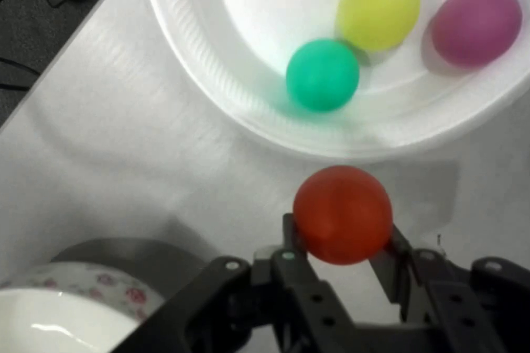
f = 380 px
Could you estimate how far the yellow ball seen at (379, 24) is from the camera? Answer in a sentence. I'd say 7.4 in.
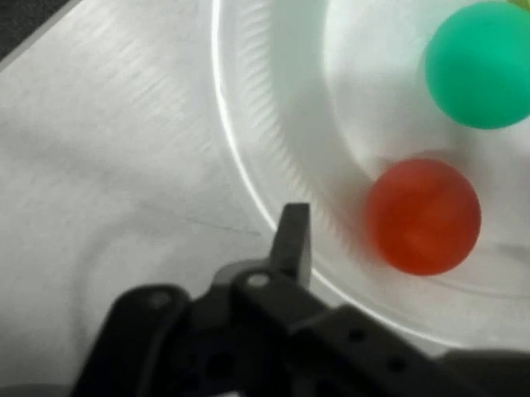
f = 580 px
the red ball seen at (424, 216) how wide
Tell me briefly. roughly 1.6 in
